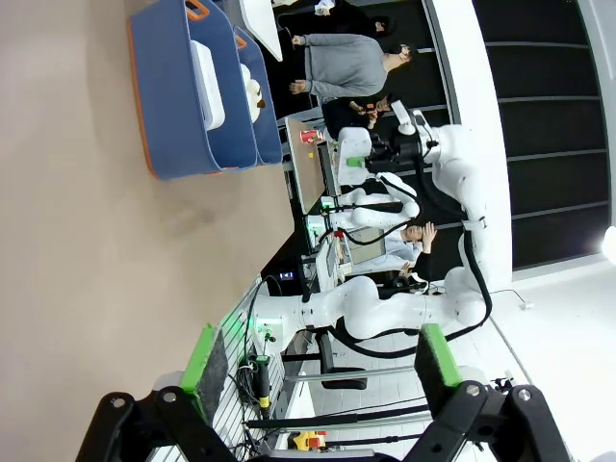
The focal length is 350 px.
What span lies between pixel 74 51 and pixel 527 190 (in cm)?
457.7

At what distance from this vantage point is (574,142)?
3.405 metres

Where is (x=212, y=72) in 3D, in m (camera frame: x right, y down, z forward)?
(-0.138, -0.237, 0.455)

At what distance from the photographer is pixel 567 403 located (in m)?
2.029

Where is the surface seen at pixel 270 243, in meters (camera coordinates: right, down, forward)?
(-0.096, 0.020, 0.911)

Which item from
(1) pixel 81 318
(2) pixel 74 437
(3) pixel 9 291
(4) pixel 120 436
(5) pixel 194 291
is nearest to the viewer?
(4) pixel 120 436

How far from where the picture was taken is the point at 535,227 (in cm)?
381.4

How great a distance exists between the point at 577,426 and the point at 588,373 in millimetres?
656

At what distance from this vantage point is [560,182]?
3588 millimetres

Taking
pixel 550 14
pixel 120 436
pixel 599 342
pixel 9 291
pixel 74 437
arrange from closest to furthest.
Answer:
pixel 120 436
pixel 9 291
pixel 74 437
pixel 599 342
pixel 550 14

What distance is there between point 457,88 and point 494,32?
3.076 ft

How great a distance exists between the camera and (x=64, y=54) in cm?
26.6

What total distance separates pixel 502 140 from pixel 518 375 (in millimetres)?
2691

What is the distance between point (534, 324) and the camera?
3.111m

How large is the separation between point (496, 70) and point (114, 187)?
4.431m

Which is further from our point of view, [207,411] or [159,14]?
[159,14]

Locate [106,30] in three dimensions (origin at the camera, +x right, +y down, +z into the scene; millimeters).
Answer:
(-252, -258, 331)

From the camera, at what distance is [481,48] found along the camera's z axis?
11.289 ft

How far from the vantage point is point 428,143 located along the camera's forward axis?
0.767 metres

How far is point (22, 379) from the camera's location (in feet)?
0.621

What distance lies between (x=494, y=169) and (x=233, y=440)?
407.7 cm

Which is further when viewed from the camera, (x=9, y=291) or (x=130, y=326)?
(x=130, y=326)

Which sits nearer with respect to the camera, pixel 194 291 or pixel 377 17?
pixel 194 291
